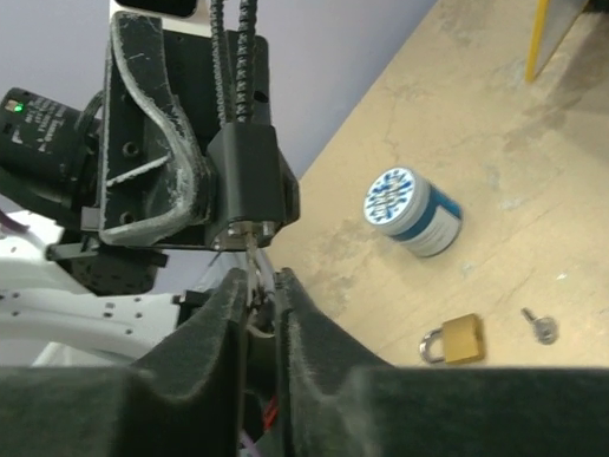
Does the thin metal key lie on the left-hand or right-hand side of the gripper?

right

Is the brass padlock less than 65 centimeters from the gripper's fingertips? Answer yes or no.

yes

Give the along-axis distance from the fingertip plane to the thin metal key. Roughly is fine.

9 centimeters

